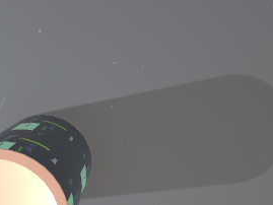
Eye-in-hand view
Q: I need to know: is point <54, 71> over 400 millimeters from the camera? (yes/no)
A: No
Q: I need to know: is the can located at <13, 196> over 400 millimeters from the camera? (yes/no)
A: No
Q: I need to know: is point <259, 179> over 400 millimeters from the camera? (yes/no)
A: No
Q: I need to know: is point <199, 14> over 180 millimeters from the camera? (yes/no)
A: Yes
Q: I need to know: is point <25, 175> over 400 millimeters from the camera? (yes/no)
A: No
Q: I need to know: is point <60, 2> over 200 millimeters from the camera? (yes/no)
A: Yes
